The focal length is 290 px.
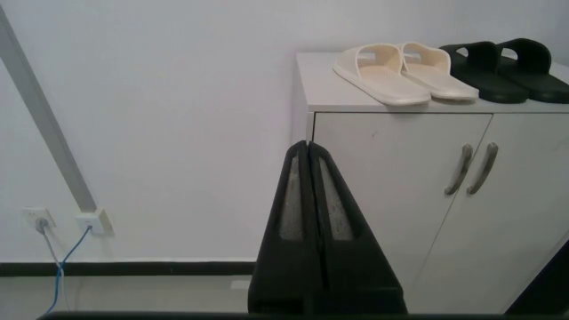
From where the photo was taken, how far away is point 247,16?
499mm

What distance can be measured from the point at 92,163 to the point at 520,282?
3.033 feet

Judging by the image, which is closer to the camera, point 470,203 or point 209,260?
point 470,203

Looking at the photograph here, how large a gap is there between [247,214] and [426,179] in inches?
18.25

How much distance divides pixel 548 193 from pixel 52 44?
847 mm

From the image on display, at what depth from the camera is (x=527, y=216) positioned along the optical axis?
45.3cm

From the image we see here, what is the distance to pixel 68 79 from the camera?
0.54 meters

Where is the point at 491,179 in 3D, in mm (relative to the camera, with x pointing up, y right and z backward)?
(-24, 298, -404)

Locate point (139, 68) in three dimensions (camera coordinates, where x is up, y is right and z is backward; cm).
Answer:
(17.4, -26.3, -53.3)

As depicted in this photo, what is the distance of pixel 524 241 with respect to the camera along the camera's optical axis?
48.8cm

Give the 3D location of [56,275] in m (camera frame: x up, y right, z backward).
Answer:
(-0.331, -0.657, -0.836)

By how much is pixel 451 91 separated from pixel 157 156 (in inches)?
22.16

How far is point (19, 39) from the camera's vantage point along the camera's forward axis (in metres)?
0.50

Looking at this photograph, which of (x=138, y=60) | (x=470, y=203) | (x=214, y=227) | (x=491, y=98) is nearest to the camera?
(x=491, y=98)

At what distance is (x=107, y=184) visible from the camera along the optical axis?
2.206ft

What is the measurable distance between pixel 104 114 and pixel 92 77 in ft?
0.24

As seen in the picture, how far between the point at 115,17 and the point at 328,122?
41.9cm

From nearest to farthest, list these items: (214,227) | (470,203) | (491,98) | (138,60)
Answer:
1. (491,98)
2. (470,203)
3. (138,60)
4. (214,227)

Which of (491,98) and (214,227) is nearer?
(491,98)

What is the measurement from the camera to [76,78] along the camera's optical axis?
0.54 metres

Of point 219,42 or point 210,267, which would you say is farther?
point 210,267

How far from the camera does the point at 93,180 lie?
2.181ft

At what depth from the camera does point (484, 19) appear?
527mm
